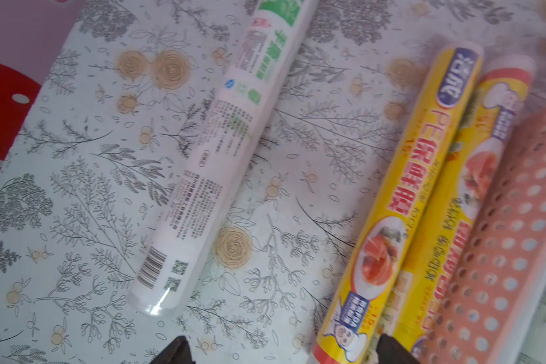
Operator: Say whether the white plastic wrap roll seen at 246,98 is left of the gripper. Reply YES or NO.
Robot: YES
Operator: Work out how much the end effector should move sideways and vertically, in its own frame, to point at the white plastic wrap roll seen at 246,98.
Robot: 33 mm to the left, then 82 mm up
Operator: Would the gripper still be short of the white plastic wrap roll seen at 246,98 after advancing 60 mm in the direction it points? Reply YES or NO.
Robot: YES
